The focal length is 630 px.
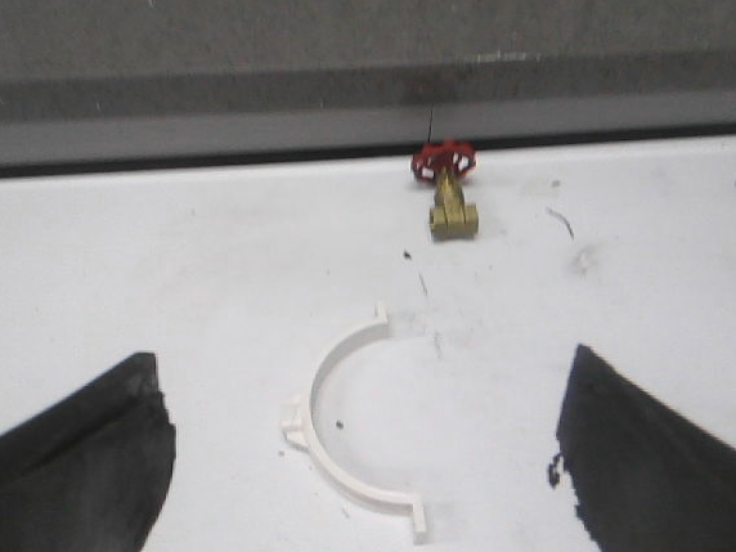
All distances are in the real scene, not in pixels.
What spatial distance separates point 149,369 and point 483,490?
29.6cm

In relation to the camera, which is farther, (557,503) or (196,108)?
(196,108)

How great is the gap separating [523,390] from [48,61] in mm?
414

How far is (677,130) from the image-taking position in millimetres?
553

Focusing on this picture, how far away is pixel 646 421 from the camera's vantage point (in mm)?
87

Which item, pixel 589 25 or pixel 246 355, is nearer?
pixel 246 355

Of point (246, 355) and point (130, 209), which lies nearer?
point (246, 355)

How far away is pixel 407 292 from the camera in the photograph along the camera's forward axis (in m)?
0.448

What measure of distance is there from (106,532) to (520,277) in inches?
15.68

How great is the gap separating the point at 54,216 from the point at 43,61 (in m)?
0.117

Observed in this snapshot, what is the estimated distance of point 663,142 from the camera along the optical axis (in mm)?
549

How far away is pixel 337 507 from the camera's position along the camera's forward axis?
1.165 feet

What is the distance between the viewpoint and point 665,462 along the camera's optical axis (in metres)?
0.082

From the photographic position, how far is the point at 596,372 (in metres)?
0.103

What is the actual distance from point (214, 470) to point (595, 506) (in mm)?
307

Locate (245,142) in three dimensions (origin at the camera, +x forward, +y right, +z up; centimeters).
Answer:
(52.1, -10.2, 11.1)

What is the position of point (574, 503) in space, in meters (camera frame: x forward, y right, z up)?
(0.354, 0.114, -0.126)

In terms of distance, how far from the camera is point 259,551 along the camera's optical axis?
1.120 feet

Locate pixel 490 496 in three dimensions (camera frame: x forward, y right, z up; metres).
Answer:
(0.358, 0.069, -0.123)

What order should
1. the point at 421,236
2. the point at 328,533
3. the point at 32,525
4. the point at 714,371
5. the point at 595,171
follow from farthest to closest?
the point at 595,171
the point at 421,236
the point at 714,371
the point at 328,533
the point at 32,525

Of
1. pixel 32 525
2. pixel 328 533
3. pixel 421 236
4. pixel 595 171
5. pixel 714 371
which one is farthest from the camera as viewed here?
pixel 595 171

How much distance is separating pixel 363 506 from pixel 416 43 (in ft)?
1.098

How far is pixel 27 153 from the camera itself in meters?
0.515
